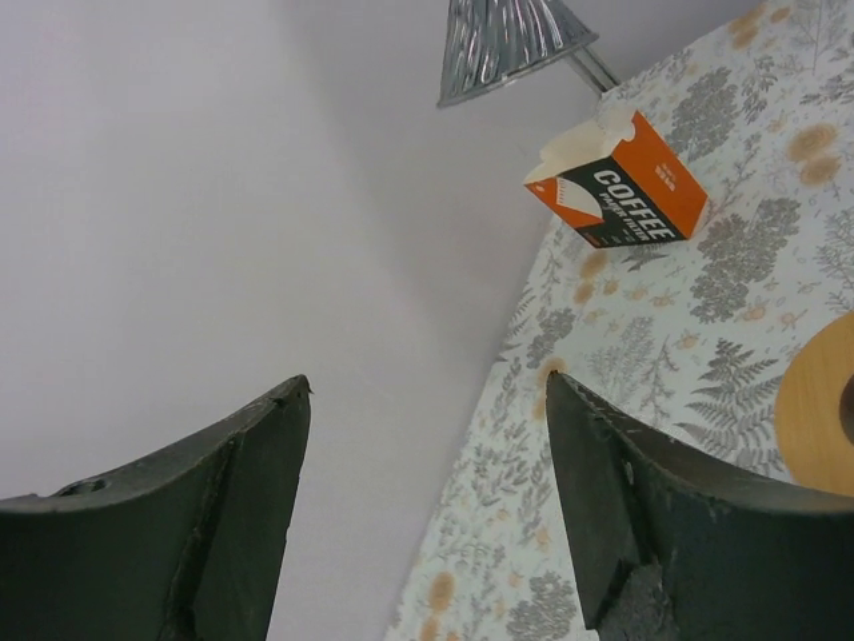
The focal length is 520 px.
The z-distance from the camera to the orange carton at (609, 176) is 20in.
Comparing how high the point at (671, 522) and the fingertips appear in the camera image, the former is lower.
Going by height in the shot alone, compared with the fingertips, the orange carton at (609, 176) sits higher.
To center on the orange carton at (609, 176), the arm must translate right.
